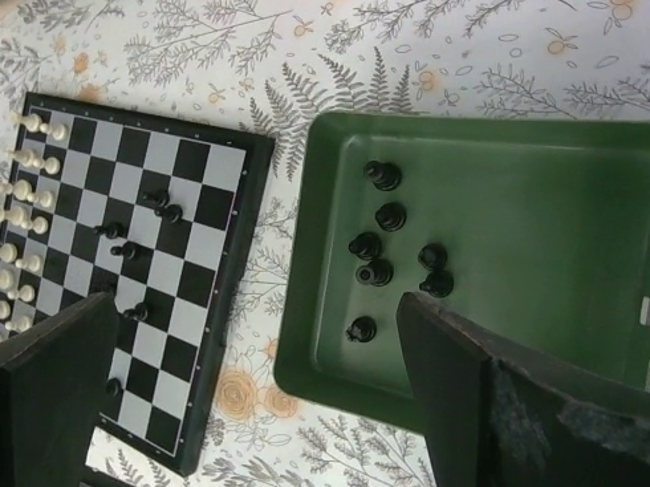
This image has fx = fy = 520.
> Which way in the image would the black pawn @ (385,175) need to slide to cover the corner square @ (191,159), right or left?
Left.
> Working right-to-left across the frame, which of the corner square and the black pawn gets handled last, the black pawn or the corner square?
The corner square.
